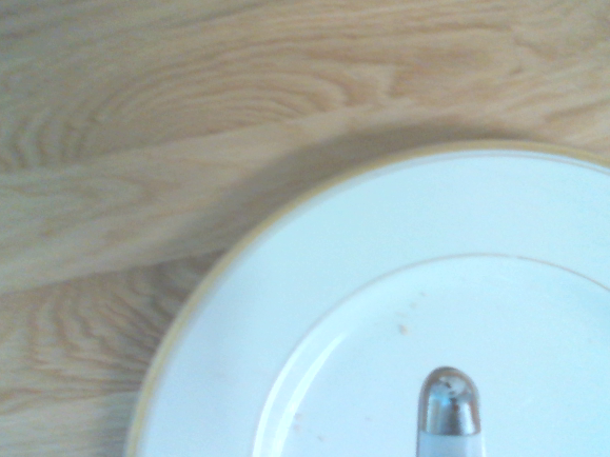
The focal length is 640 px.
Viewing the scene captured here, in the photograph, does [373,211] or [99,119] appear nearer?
[373,211]

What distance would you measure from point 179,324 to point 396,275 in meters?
0.083

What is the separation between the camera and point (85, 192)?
26.8 cm

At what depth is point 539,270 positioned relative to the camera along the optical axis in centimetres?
23.7

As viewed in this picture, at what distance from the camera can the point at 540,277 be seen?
237 mm

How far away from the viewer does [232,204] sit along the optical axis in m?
0.264

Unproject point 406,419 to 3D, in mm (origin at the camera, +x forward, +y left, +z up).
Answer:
(242, -38, -72)

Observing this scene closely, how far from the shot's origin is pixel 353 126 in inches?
10.28

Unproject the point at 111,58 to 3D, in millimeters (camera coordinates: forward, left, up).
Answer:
(272, 82, 72)

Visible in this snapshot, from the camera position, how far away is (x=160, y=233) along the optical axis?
26.5cm

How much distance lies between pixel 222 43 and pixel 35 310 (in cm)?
13.5

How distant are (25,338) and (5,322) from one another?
1.1 cm

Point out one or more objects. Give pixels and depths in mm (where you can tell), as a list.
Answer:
- spoon (450, 421)
- plate (321, 295): 238 mm

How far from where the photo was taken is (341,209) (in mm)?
233

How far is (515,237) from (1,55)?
22.4 cm

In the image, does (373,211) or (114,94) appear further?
(114,94)

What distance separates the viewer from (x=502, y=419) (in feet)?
0.791
